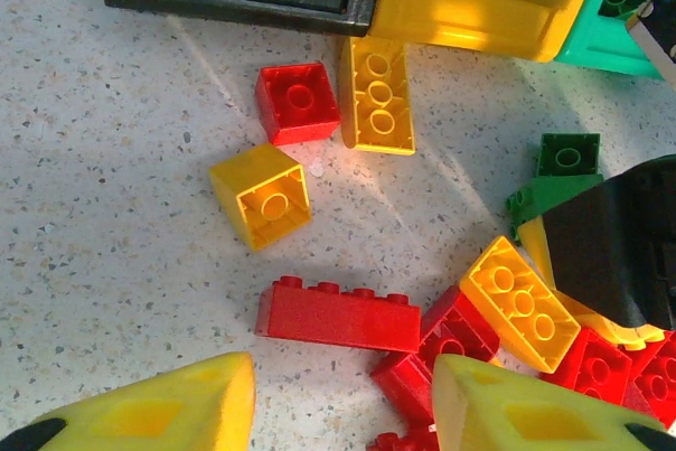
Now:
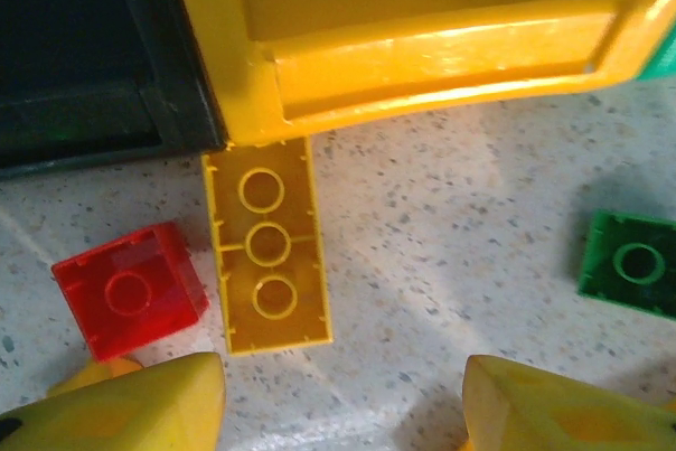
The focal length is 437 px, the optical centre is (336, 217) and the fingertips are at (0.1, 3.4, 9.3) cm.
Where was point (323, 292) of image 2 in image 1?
[410, 124]
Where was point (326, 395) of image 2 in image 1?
[392, 218]
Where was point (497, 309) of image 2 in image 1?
[492, 187]
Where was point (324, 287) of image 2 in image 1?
[410, 121]
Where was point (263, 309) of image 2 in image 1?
[375, 127]
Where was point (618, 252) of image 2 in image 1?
[556, 154]
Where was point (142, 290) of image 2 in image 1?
[308, 97]
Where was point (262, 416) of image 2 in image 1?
[351, 224]
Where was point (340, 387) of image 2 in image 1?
[402, 215]
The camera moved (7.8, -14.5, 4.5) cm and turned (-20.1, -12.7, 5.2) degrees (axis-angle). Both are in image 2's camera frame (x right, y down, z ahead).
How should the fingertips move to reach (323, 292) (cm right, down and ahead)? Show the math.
Same point in image 1: (410, 124)
Lens distortion: small
Corrected for the turn = (410, 124) rotated by (20.1, 12.7, -5.2) degrees = (519, -85)
Parallax in y = -85 − 292 = -377 px
Pixels from centre = -85 − 217 = -302 px
Depth = (focal length × move down − pixels from centre × move ahead) / parallax = (437 × (-14.5) − (-302) × 4.5) / (-377) = (-6336.5 − (-1359)) / (-377) = -4977.5 / (-377) = 13.2 cm
Right of the camera = (x − centre x) × depth / focal length = (323 − 336) × 13.2 / 437 = -0.4 cm
Down from the camera = (y − centre y) × depth / focal length = (292 − 217) × 13.2 / 437 = 2.3 cm
From the fingertips = (right, down, depth) − fingertips = (-0.4, 2.3, 13.2) − (0.1, 3.4, 9.3) = (-0.5, -1.1, 3.9) cm
Would closing now pinch that exact spot? no
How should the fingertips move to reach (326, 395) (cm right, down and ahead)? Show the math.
Same point in image 1: (392, 218)
Lens distortion: small
Corrected for the turn = (392, 218) rotated by (20.1, 12.7, -5.2) degrees = (496, 42)
Parallax in y = 42 − 395 = -353 px
Pixels from centre = 42 − 217 = -175 px
Depth = (focal length × move down − pixels from centre × move ahead) / parallax = (437 × (-14.5) − (-175) × 4.5) / (-353) = (-6336.5 − (-787.5)) / (-353) = -5549 / (-353) = 15.7 cm
Right of the camera = (x − centre x) × depth / focal length = (326 − 336) × 15.7 / 437 = -0.4 cm
Down from the camera = (y − centre y) × depth / focal length = (395 − 217) × 15.7 / 437 = 6.4 cm
From the fingertips = (right, down, depth) − fingertips = (-0.4, 6.4, 15.7) − (0.1, 3.4, 9.3) = (-0.5, 3.0, 6.4) cm
Would closing now pinch that exact spot? no
